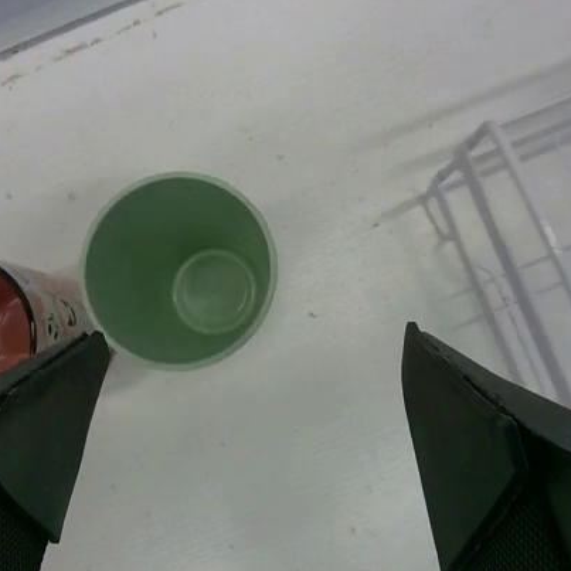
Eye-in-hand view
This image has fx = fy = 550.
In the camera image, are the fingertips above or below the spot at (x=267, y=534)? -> Above
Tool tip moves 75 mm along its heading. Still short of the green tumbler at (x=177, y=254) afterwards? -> Yep
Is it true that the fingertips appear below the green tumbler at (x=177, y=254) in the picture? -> Yep
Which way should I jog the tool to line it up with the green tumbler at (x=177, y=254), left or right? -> Left
